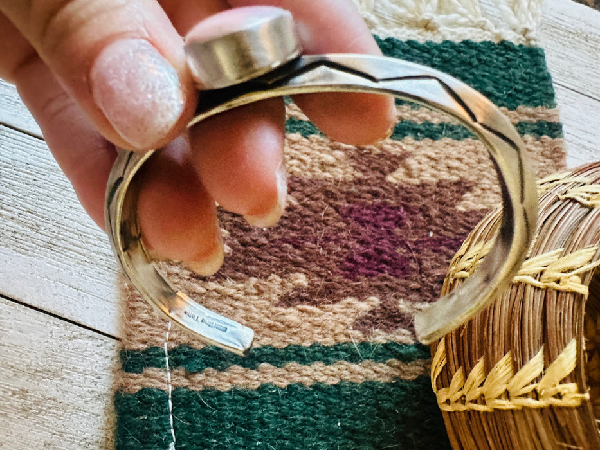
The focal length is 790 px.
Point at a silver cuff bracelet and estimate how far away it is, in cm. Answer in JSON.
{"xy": [294, 72], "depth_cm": 11.5}
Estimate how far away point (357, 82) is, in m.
0.112
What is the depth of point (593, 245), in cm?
14.8
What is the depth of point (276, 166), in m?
0.140
